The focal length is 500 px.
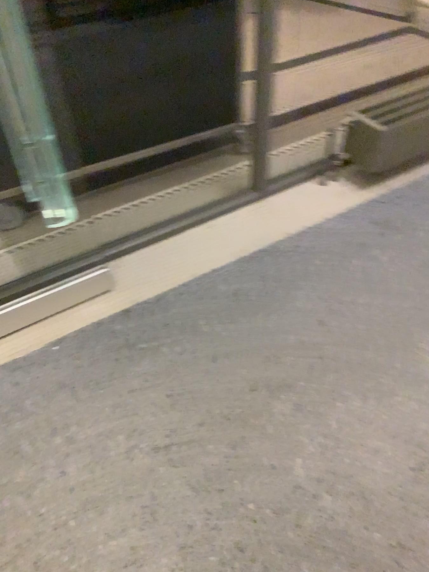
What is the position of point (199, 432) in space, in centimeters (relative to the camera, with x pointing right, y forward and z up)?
(-4, 146, -42)

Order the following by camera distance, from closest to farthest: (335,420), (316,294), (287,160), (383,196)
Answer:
1. (335,420)
2. (316,294)
3. (383,196)
4. (287,160)

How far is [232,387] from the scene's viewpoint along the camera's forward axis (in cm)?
156

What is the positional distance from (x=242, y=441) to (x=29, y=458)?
59cm

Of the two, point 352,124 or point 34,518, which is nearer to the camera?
point 34,518

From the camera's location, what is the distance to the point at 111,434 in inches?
57.4

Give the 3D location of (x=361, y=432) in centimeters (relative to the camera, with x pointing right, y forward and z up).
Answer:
(42, 144, -41)

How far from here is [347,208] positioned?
7.14ft

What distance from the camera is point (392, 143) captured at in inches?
83.4

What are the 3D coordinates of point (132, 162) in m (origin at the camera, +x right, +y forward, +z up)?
(-0.40, 2.45, 0.60)

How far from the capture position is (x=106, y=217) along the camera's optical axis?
2.21 meters

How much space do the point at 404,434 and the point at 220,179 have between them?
1.42m

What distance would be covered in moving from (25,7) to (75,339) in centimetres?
111

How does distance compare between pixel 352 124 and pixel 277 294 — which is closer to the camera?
pixel 277 294

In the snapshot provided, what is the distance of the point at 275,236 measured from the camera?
2.05m

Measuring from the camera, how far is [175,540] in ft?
4.13

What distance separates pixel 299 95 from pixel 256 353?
1.93 meters

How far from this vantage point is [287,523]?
1.28 metres

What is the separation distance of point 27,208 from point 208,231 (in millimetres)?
854

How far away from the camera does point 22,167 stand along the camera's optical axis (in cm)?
206

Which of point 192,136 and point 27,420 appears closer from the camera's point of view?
point 27,420

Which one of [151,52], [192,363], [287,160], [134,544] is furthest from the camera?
[287,160]

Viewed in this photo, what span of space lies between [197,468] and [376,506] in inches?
18.6
